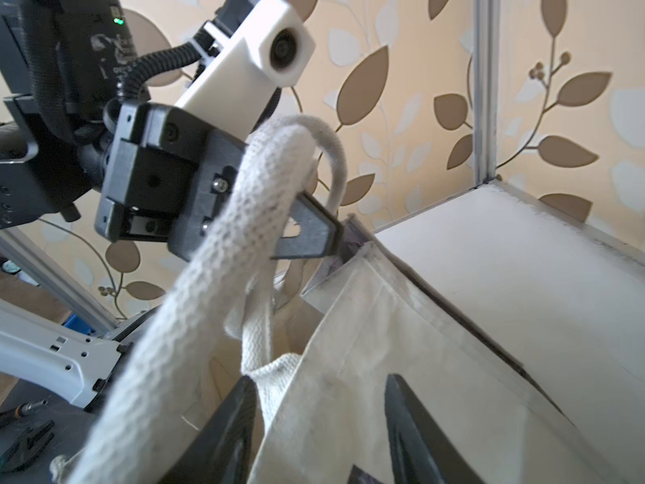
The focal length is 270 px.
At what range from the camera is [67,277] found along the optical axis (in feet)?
2.029

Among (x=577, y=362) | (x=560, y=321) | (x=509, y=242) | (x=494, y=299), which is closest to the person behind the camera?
(x=577, y=362)

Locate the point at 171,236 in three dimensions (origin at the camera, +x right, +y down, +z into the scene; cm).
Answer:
(-8.2, -0.3, 14.6)

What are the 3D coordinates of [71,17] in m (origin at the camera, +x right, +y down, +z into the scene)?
(-0.139, -0.116, 0.146)

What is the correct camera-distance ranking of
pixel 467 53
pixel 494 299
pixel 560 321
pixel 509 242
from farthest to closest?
pixel 467 53
pixel 509 242
pixel 494 299
pixel 560 321

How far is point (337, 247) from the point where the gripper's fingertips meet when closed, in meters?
0.059

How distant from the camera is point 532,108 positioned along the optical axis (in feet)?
1.680

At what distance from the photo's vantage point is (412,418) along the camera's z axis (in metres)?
0.076

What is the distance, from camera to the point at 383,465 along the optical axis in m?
0.164

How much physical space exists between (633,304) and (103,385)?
696mm

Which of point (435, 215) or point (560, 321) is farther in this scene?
point (435, 215)

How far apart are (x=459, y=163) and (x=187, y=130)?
0.706m

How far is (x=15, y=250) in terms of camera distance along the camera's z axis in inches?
21.50

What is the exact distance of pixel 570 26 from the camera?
40.1cm

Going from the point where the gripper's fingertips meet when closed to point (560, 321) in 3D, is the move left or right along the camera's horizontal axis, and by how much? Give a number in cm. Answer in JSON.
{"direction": "right", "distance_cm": 32.5}

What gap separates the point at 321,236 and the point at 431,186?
0.655 metres

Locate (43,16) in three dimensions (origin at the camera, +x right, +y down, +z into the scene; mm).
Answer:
(-147, -111, 139)

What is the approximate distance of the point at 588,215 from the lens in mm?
485

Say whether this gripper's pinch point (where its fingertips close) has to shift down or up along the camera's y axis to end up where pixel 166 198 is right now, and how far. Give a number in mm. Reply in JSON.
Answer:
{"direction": "up", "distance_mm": 69}

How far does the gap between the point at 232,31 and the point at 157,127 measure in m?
0.071

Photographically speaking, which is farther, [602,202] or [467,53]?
[467,53]

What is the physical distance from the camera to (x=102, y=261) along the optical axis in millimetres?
622

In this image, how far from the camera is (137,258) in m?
0.637

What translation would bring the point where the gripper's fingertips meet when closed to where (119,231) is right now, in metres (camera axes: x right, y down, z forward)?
(-0.098, -0.053, 0.036)

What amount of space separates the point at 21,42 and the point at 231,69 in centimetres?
11.4

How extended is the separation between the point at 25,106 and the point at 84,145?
1.26 inches

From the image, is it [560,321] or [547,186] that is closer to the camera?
[560,321]
